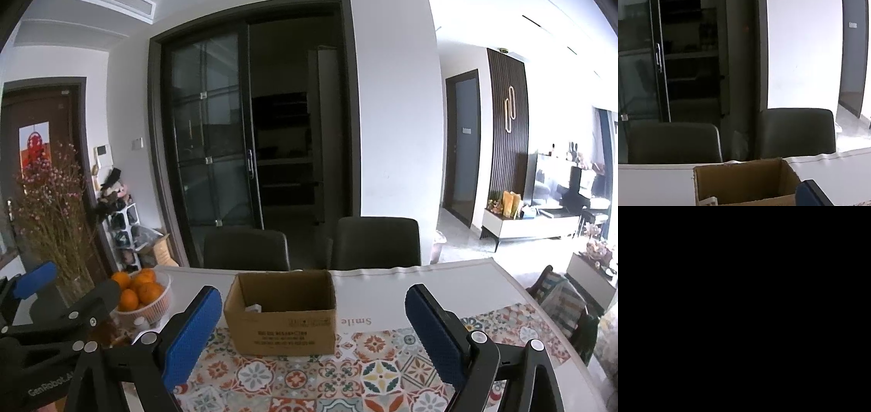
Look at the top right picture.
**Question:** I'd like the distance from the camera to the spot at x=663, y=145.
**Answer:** I'd say 0.86 m.

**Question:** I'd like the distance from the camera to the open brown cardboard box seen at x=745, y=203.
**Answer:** I'd say 0.43 m.

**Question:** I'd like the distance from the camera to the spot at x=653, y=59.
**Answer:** I'd say 1.57 m.

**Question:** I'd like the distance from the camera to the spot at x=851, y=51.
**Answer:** I'd say 3.58 m.

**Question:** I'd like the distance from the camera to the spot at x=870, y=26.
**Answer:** I'd say 2.68 m.

